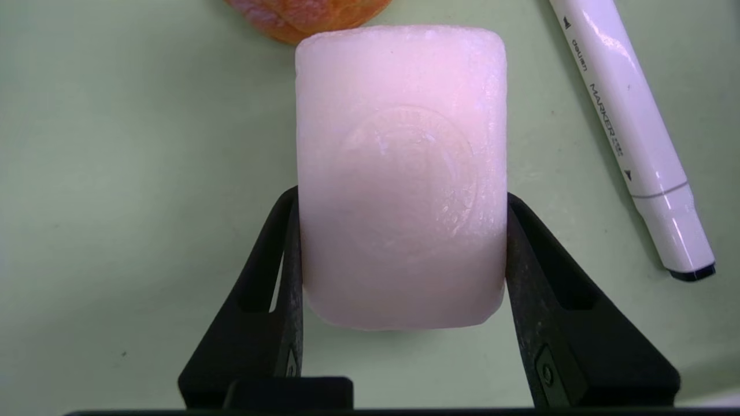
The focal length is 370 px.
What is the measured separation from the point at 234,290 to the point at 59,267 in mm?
131

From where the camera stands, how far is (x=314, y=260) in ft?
0.372

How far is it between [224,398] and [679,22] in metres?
0.193

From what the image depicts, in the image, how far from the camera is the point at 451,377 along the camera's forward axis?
0.159m

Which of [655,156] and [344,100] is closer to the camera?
[344,100]

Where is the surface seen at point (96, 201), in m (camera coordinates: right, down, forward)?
(-0.119, -0.004, 0.162)

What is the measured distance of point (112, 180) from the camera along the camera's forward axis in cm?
16.0

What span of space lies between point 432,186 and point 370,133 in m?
0.023

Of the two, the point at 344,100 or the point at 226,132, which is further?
the point at 226,132

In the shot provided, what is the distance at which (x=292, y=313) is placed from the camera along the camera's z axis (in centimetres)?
9.1

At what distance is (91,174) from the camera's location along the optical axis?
161mm

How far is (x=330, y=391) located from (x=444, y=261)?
55 mm

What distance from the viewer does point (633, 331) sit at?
0.078m

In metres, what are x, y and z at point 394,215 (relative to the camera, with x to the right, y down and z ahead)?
(0.007, 0.001, 0.106)

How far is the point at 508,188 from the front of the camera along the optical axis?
150mm

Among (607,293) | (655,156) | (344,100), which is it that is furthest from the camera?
(607,293)

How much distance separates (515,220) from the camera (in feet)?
0.370

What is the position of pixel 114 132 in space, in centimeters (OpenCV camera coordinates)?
(-10.9, -3.4, 15.8)

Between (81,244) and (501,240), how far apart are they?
6.91 inches

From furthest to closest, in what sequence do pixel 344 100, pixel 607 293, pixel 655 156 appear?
pixel 607 293 → pixel 655 156 → pixel 344 100

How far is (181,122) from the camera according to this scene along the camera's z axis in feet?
0.511

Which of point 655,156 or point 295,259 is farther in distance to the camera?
point 655,156
